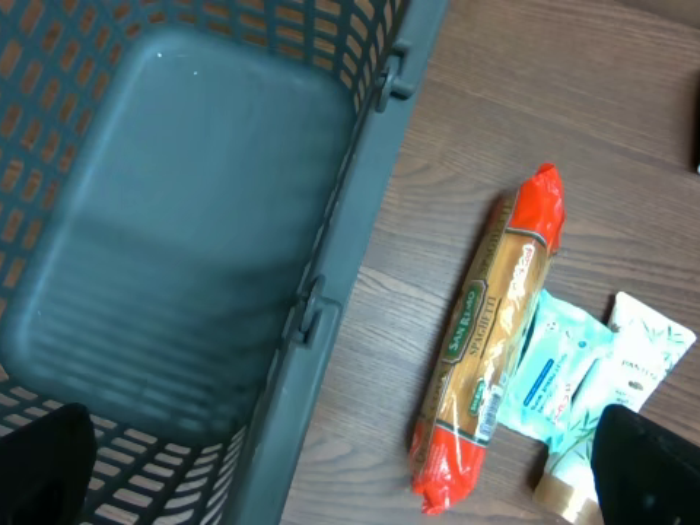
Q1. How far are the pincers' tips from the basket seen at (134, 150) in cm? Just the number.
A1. 41.9

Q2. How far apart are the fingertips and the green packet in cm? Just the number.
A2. 39.1

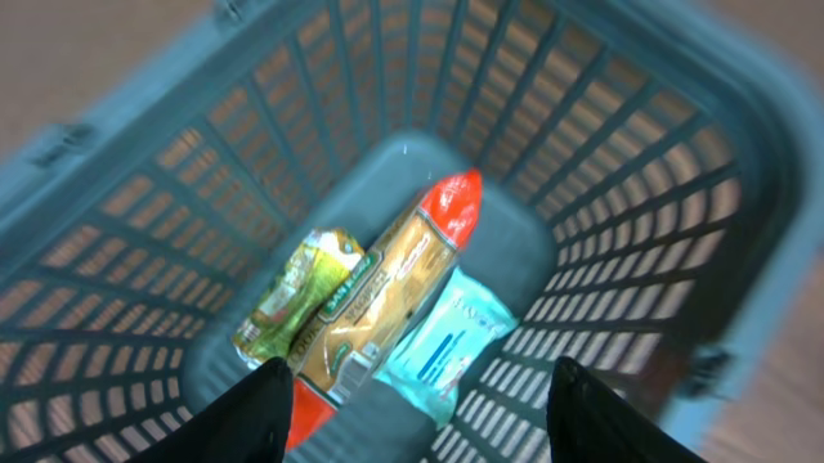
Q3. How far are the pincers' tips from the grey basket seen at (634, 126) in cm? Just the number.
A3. 26.7

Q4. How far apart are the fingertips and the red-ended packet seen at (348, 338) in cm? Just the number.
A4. 27.6

